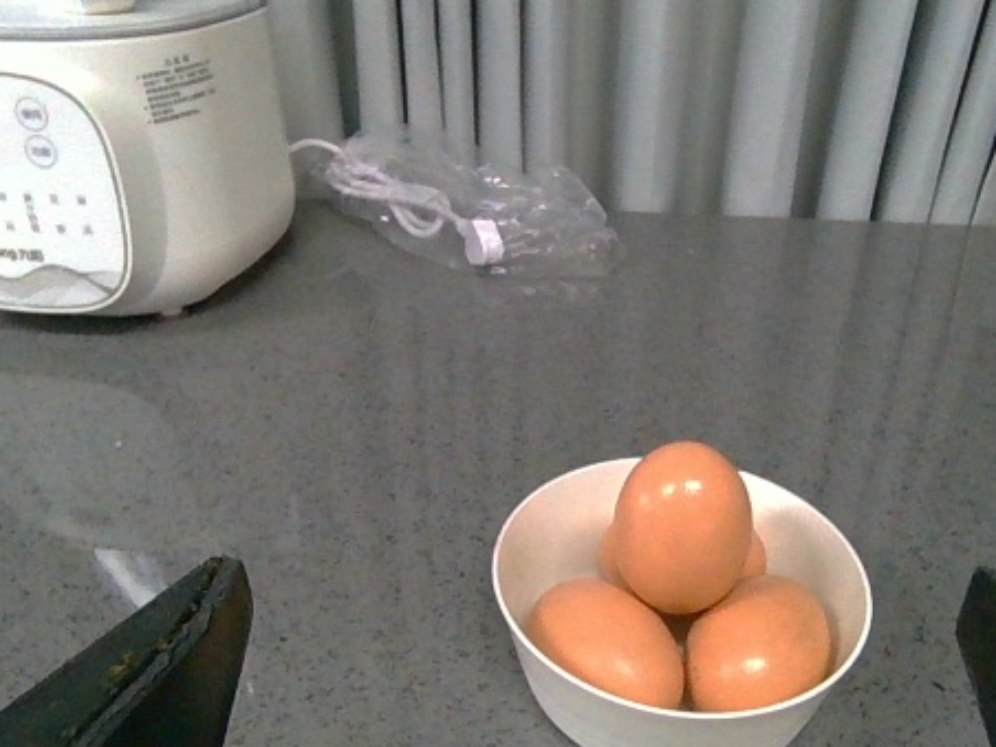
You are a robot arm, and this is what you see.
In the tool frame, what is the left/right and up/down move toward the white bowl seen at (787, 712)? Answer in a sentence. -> It's 6.5 cm to the right and 12.6 cm down in the gripper's frame.
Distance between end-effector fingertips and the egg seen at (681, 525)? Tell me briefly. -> Looks like 16.6 cm.
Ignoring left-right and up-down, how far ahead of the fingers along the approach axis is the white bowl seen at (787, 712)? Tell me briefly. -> 8.8 cm ahead.
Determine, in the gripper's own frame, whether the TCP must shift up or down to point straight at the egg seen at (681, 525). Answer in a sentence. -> In the tool frame, pointing straight at the egg seen at (681, 525) requires the gripper to move down.
